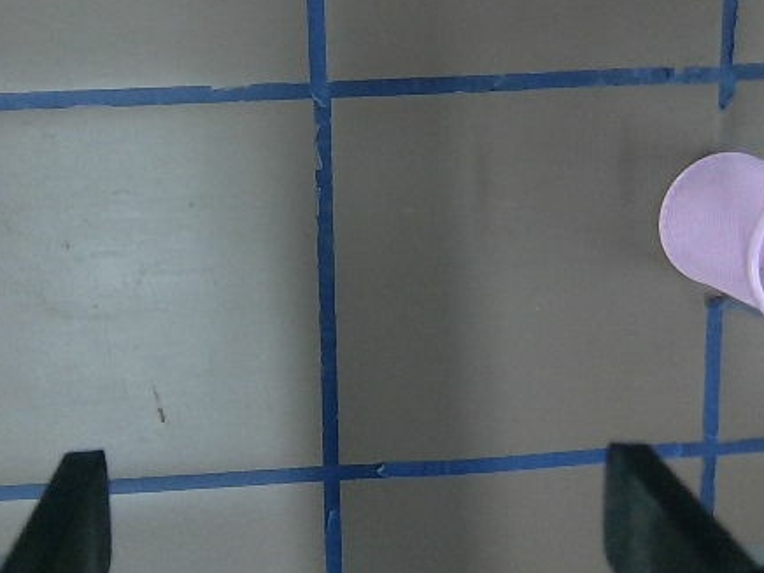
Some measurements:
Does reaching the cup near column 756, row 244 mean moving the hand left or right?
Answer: Right, no doubt.
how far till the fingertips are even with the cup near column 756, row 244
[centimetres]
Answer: Roughly 23.2 cm ahead of the tips.
